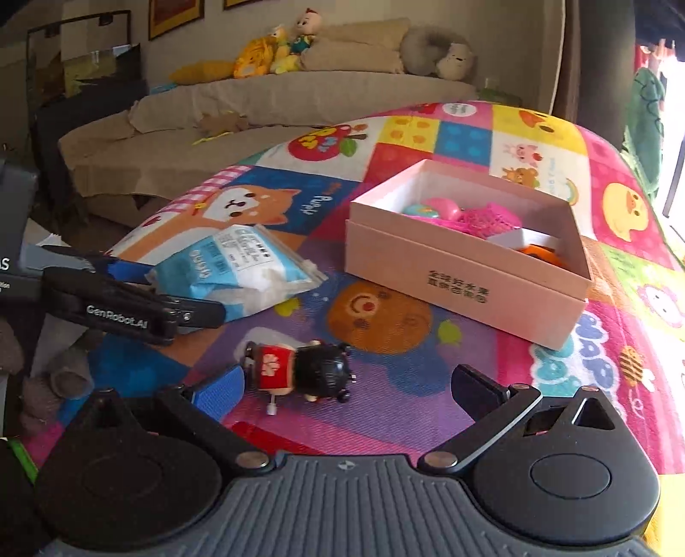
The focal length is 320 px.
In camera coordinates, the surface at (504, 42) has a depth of 0.943 metres.
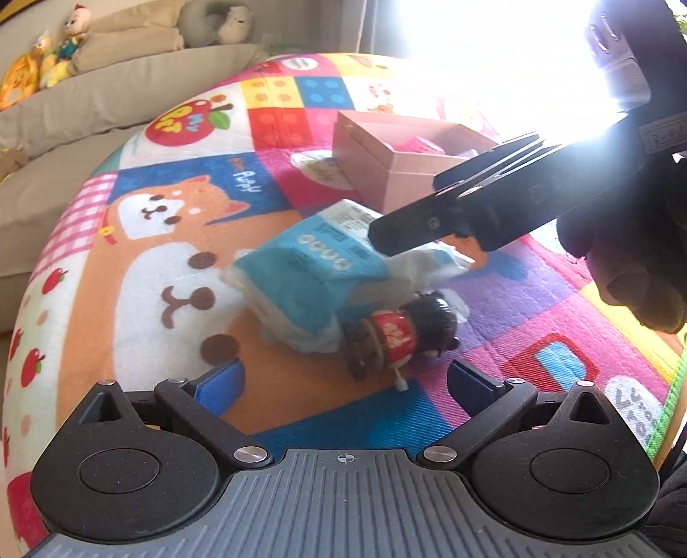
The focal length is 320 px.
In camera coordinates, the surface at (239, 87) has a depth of 0.470 metres.
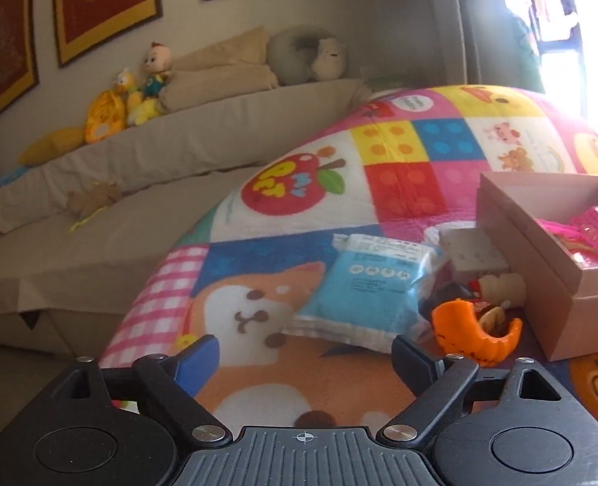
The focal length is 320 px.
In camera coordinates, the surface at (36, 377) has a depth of 0.871 metres.
